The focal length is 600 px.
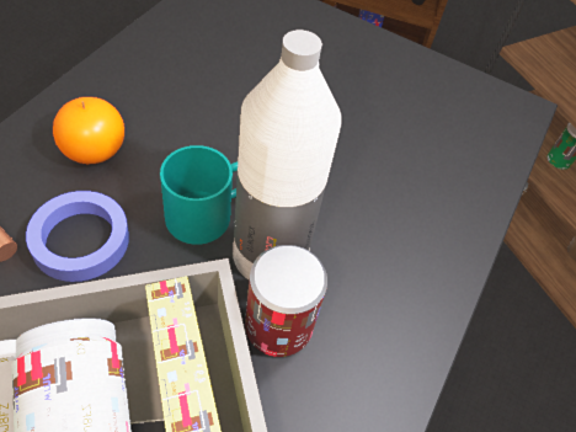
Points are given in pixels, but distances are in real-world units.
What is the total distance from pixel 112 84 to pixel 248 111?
41.2 cm

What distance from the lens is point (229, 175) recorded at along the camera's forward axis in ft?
2.157

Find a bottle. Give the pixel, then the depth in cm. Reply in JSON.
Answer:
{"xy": [284, 153], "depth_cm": 49.4}

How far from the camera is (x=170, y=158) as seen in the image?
665mm

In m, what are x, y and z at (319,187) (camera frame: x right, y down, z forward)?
(0.029, -0.027, 0.556)

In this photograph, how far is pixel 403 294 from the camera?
0.693 m

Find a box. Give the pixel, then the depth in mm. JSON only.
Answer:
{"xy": [185, 385], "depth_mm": 484}

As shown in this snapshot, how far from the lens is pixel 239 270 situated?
2.253ft

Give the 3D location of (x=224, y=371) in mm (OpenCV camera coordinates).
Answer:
(-65, 158, 618)

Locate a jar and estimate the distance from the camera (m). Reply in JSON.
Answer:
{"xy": [72, 405], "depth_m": 0.455}

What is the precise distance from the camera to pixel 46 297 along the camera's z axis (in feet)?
1.859

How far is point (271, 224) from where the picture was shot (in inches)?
22.86

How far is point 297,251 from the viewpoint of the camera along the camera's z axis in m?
0.582

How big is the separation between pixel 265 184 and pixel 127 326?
0.754 feet

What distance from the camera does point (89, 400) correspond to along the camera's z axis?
0.461 m
